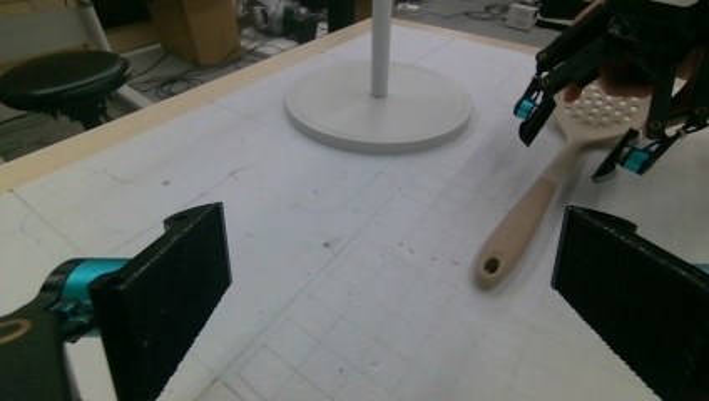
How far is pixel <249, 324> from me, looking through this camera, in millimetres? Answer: about 213 mm
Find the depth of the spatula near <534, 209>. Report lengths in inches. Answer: about 10.7 in
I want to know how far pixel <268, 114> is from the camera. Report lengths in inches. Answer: about 15.9 in
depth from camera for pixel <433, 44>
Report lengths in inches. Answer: about 23.2 in
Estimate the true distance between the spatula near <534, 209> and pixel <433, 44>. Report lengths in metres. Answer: about 0.413 m
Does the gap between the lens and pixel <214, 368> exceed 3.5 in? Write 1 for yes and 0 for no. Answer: 1
